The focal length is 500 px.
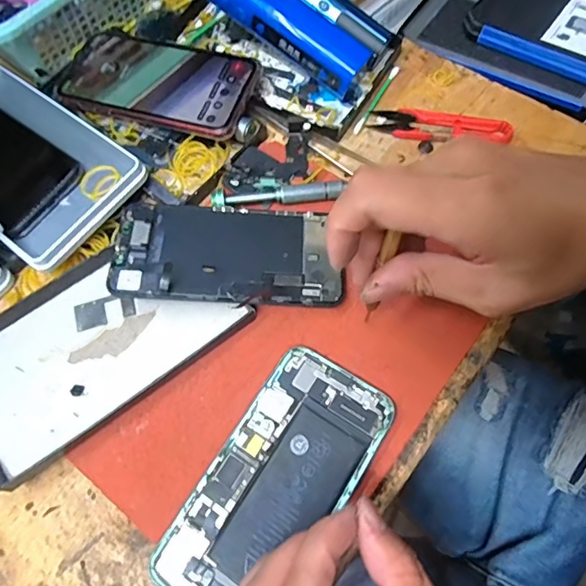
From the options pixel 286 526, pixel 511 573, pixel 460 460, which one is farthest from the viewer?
pixel 460 460

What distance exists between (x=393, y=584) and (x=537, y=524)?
0.268 meters

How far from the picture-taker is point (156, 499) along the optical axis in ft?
0.928

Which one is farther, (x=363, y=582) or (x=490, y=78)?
(x=363, y=582)

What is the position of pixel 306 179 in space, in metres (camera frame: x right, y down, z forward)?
(0.010, -0.082, 0.358)

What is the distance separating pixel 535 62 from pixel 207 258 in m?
0.301

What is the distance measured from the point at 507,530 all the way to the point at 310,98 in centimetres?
38.8

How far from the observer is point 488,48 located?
15.83 inches

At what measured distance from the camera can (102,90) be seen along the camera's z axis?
14.79 inches

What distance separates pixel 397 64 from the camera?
15.63 inches

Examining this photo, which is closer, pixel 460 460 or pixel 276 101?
pixel 276 101

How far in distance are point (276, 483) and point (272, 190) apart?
0.191 m

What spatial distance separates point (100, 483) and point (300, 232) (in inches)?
7.75

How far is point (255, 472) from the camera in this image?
0.280 m

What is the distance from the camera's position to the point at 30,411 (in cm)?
30.0

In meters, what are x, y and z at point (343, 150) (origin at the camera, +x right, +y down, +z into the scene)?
(0.038, -0.106, 0.368)

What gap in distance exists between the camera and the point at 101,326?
321 mm

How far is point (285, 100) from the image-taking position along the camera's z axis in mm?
391

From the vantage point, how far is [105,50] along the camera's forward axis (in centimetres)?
39.0

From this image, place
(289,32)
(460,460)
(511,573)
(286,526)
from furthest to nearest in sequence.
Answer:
(460,460) > (511,573) > (289,32) > (286,526)

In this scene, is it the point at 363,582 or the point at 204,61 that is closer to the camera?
the point at 204,61

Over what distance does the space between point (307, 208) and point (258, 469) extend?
0.566 ft

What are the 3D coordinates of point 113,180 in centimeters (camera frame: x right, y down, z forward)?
(-12.7, -7.9, 35.0)
